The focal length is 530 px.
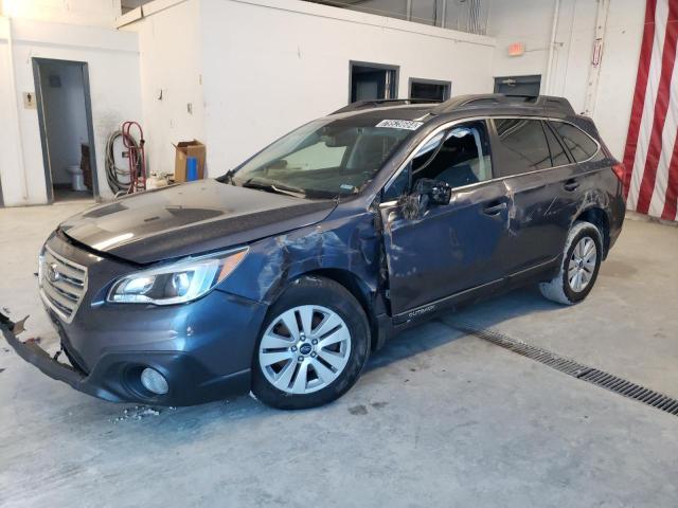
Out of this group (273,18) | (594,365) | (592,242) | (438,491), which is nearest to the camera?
(438,491)

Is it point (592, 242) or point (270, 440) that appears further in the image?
point (592, 242)

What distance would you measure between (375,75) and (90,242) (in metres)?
7.64

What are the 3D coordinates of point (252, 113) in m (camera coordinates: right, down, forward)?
(-1.20, -1.95, 7.39)

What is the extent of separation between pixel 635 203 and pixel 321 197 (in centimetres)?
704

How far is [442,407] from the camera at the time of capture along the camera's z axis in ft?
8.51

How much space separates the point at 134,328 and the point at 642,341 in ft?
10.2

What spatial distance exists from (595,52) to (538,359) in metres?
6.83

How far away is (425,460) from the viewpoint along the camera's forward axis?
86.4 inches

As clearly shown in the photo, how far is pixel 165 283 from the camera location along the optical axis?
2.07 meters

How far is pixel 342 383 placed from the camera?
2.58 metres

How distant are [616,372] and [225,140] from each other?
569 cm

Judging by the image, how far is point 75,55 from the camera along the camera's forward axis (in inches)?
316

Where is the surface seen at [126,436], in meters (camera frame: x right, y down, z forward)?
(-0.93, 0.80, 2.32)

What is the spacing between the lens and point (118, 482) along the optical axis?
203 cm

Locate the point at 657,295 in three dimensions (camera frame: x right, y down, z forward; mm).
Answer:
(2598, 342, 4344)

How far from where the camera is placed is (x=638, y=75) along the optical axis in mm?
7703

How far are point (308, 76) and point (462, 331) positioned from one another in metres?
5.41

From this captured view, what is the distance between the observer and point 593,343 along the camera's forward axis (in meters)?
3.41

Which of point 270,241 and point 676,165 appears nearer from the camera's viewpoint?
point 270,241

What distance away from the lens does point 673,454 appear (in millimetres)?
2281

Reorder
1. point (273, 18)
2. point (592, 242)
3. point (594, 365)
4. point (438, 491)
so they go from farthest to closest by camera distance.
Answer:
point (273, 18) > point (592, 242) > point (594, 365) > point (438, 491)

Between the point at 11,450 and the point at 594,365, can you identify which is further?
the point at 594,365
